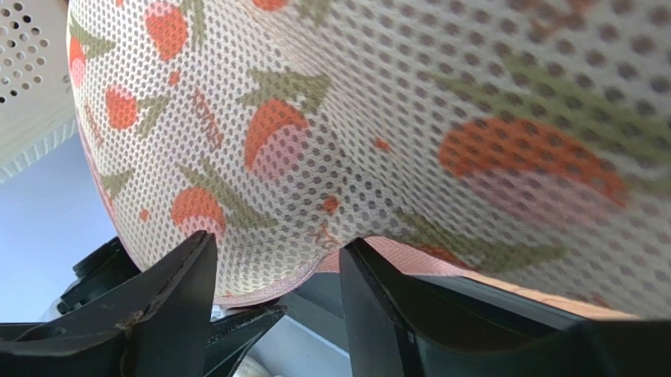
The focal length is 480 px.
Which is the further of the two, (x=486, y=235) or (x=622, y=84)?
(x=486, y=235)

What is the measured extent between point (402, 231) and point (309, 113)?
39 mm

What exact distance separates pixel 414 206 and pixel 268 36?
58 millimetres

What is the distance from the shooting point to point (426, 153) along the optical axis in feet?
0.35

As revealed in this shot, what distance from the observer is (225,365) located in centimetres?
20.2

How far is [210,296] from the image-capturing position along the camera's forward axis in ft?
0.44

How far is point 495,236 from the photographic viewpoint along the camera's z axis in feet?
0.36

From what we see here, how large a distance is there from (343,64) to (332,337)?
0.34 metres

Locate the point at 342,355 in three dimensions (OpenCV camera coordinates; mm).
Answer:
(5, 146, 424)

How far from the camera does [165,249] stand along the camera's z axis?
0.573ft

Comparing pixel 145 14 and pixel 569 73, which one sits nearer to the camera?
pixel 569 73

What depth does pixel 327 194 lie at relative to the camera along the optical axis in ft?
0.43

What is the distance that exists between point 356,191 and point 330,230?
15mm

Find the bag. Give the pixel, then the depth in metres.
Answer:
[433, 89], 0.094 metres

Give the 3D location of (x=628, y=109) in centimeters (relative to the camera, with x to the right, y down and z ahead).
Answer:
(4.3, -1.2, 7.7)

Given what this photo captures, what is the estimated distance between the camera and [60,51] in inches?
14.11

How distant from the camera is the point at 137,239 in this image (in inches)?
7.26

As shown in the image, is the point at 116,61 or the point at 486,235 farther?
the point at 116,61
